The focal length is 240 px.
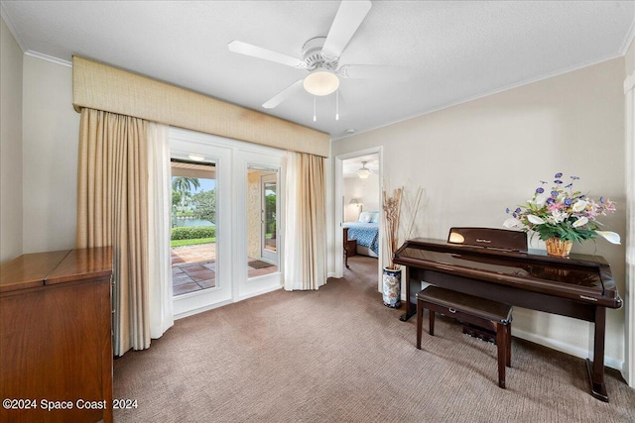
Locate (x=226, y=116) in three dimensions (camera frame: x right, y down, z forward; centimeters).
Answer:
(-106, -111, 275)

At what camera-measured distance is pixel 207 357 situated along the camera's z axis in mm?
2016

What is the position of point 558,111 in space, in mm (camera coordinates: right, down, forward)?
(2158, -899, 2109)

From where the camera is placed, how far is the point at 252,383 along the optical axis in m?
1.72

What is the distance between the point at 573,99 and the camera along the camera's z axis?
2039mm

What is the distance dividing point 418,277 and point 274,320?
1.74 m

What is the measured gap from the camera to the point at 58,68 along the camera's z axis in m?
1.95

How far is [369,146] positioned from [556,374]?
3087 mm

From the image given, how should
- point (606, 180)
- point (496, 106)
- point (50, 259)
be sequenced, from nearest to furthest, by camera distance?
point (50, 259)
point (606, 180)
point (496, 106)

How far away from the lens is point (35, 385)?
1.15 m

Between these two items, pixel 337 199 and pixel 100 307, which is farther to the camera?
pixel 337 199

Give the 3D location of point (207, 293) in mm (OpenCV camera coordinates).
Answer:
(-1348, 1013, 2893)

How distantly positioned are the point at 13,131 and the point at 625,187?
453 centimetres

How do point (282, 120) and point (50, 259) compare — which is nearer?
point (50, 259)

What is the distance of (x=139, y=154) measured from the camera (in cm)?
217

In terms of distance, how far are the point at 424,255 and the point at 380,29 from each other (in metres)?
1.93

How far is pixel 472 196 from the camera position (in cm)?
261

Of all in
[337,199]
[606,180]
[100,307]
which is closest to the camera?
[100,307]

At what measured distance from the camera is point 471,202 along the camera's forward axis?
2.62 meters

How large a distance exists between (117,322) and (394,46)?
318 cm

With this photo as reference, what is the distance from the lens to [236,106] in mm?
2838

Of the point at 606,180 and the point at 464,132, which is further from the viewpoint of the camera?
the point at 464,132

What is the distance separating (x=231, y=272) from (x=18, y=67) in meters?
2.53
